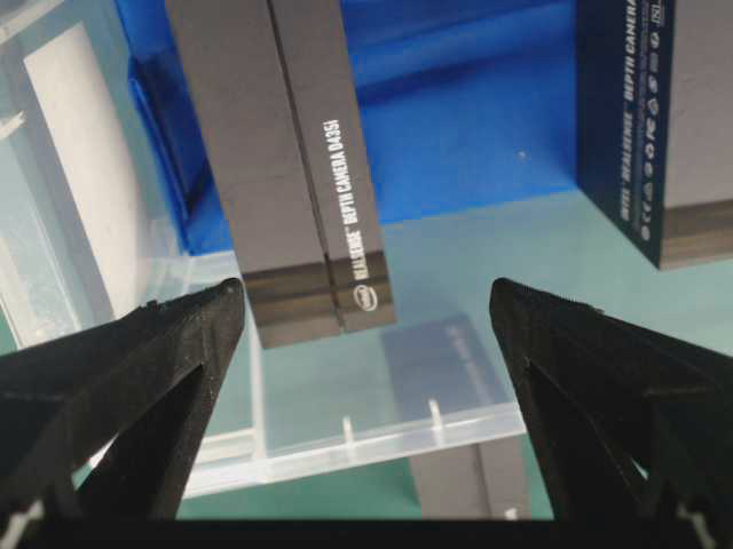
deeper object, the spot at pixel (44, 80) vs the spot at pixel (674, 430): spot at pixel (44, 80)
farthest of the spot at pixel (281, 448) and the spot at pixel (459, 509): spot at pixel (459, 509)
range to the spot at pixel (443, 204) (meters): 0.359
